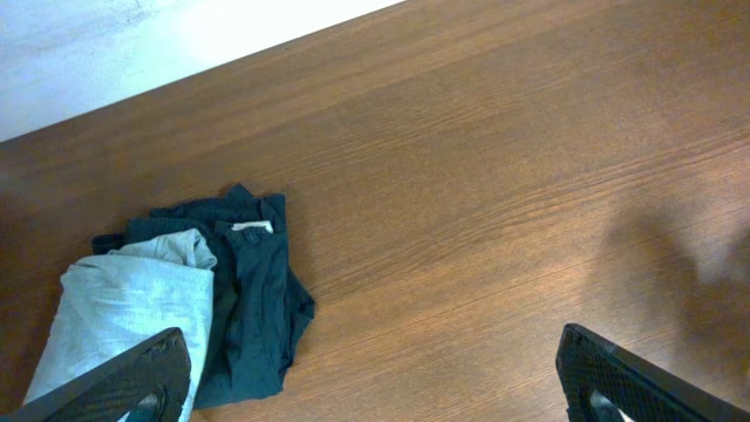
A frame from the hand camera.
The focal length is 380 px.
The lateral correction needed for the navy garment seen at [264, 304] is to the left.
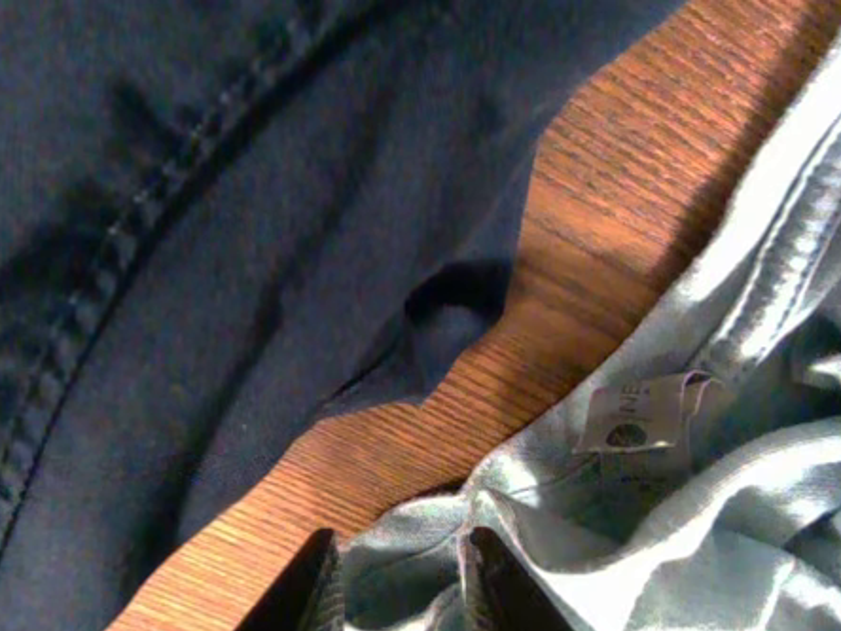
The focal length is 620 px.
The lateral correction needed for the fabric seen at [813, 567] is to the right.
